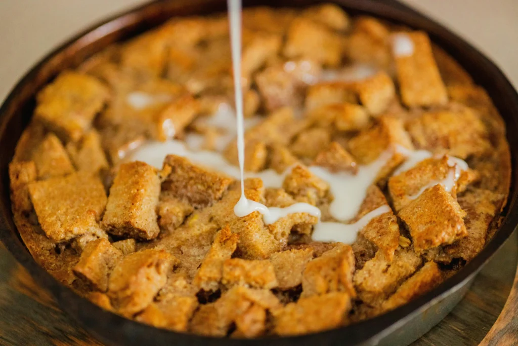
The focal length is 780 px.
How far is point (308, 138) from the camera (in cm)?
41.3
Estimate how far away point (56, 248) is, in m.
0.37
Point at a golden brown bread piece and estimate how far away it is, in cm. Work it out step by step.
Position in the image: (68, 204)
Edges: (36, 212), (105, 196)
Apparent size = √((105 - 36)² + (212 - 196)²) = 71 px
Real size ≈ 3.4 cm
Distance = focal length × real size / apparent size = 780 × 3.4 / 71 = 37.4 cm
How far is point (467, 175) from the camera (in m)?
0.38
